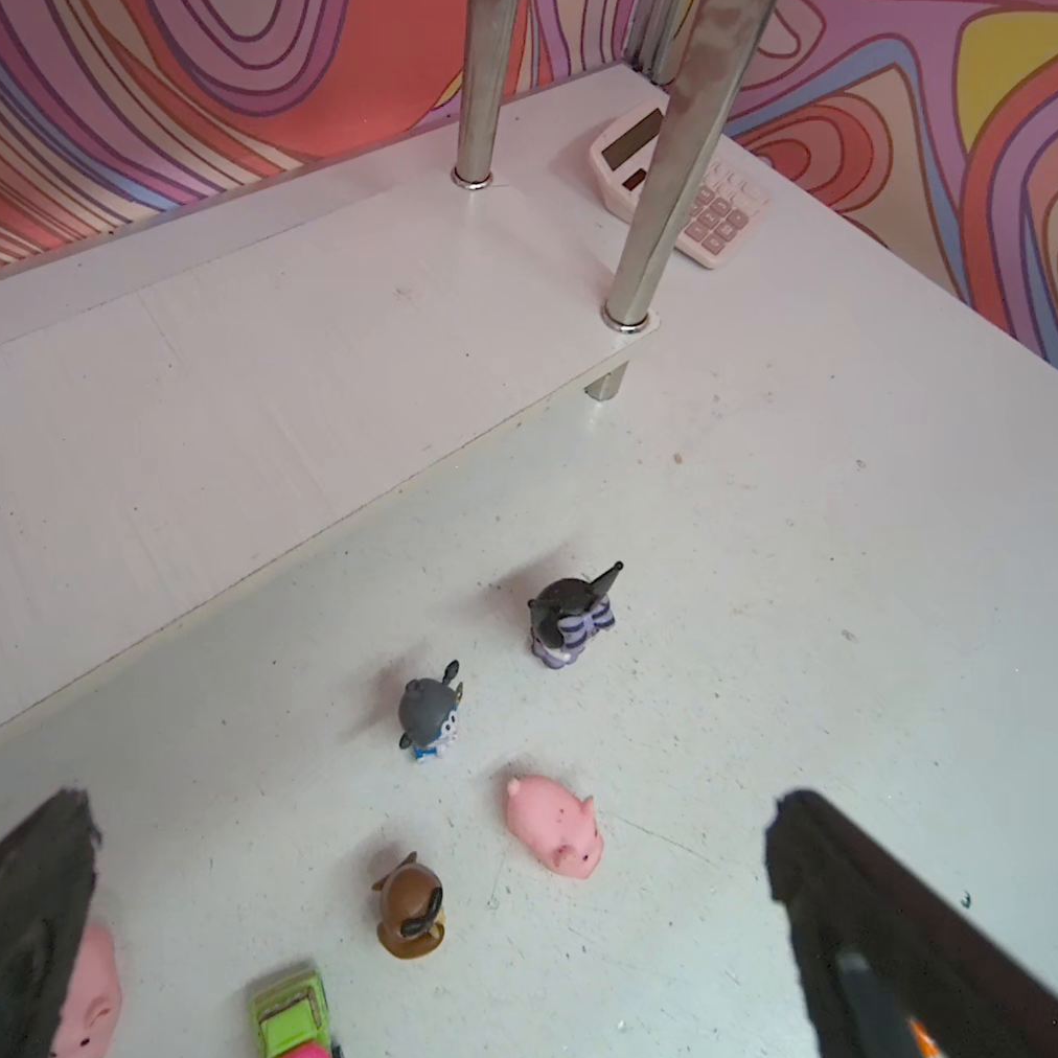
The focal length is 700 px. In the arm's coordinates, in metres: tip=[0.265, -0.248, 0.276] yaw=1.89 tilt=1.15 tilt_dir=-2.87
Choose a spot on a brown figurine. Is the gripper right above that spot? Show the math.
Brown figurine: at (408, 905)
Where the gripper would land: (375, 979)
Offset right in the image ≈ 0.011 m
Offset up in the image ≈ 0.021 m
Image right, in the arm's axes = (cos(yaw), sin(yaw)) = (cos(1.89), sin(1.89)) = (-0.314, 0.949)
Image up, in the arm's axes = (-sin(yaw), cos(yaw)) = (-0.949, -0.314)
Move = offset right * image right + offset up * image up = 0.011 * (-0.314, 0.949) + 0.021 * (-0.949, -0.314) = (-0.023, 0.004) m
Goal = tip + move = (0.265, -0.248) + (-0.023, 0.004) = (0.242, -0.244) m
Distance to move = sqrt((-0.023)^2 + 0.004^2) = 0.023 m
Lined up (within 0.02 m)? 0.023 >= 0.02, so no
